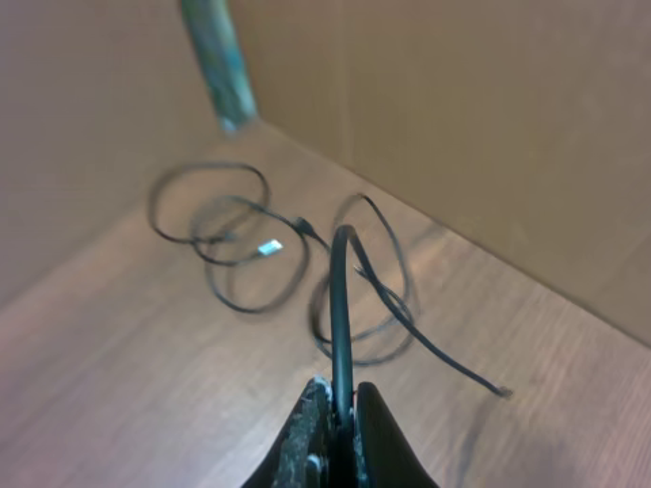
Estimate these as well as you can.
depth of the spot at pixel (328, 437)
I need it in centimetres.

6.9 centimetres from the camera.

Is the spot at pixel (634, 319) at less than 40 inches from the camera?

Yes

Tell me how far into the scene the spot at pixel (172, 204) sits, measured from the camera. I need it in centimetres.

The camera is 70.5 centimetres from the spot at pixel (172, 204).

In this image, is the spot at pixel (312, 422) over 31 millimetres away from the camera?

Yes

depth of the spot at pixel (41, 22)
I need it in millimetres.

Approximately 477 millimetres.

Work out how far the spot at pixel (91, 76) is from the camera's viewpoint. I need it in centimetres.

The camera is 54.9 centimetres from the spot at pixel (91, 76).

